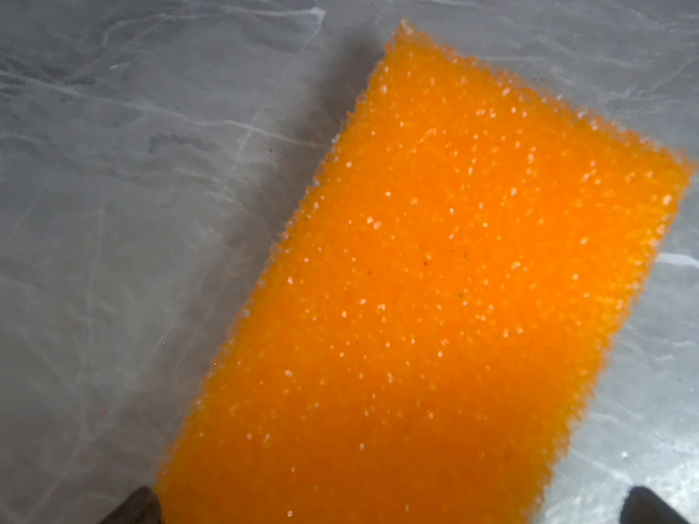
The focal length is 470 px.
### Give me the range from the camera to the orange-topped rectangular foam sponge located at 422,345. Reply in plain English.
Roughly 0.094 m.

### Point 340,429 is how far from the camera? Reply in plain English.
It's 0.093 m away.

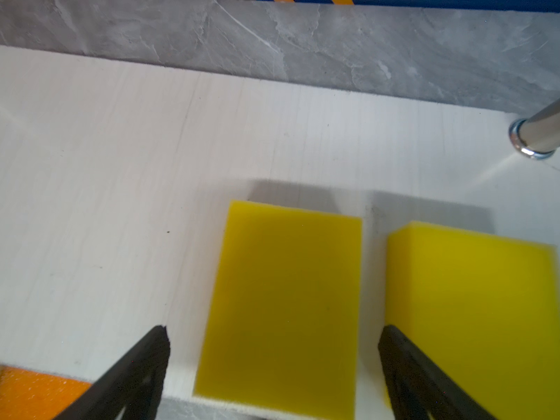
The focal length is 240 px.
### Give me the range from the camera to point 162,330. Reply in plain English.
Roughly 0.091 m.

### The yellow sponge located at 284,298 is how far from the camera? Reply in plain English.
It's 0.114 m away.

